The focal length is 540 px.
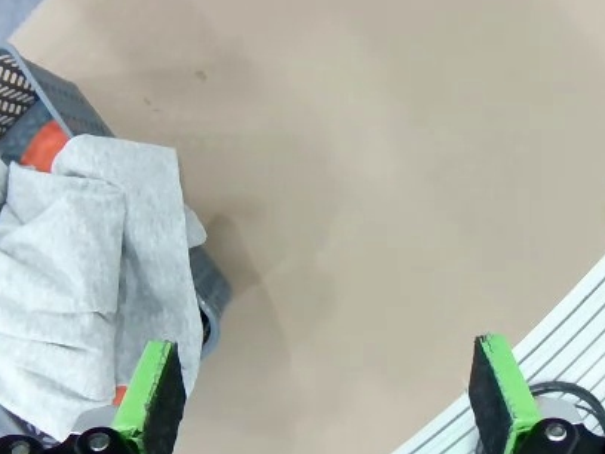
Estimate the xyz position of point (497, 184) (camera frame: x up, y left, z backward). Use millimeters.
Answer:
(39, -187, -490)

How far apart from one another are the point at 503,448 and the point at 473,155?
1.381ft

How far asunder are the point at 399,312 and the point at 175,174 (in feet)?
0.821

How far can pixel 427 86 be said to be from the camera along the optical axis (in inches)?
19.01

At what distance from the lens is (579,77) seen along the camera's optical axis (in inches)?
18.71

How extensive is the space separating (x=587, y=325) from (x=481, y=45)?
41.5cm

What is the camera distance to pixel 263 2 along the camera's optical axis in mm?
480

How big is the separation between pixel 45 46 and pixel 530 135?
0.502m

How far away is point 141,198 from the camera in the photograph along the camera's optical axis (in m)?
0.377

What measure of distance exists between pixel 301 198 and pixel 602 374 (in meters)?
0.511

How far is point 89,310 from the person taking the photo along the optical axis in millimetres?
322

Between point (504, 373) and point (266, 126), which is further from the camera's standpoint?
point (266, 126)

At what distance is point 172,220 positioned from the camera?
37.9cm

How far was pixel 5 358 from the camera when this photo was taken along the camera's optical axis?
32.3 centimetres

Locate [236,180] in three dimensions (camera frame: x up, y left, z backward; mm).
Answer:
(43, 62, -500)

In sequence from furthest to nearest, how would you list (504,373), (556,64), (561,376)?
(561,376) > (556,64) > (504,373)

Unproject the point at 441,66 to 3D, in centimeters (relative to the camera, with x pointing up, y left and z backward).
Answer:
(15.1, -13.2, -48.0)

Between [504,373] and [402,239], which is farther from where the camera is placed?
[402,239]

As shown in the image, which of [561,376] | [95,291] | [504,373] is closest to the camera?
[504,373]

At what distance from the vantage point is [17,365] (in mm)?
322

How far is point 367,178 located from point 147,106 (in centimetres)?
22.2

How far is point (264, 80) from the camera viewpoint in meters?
0.489
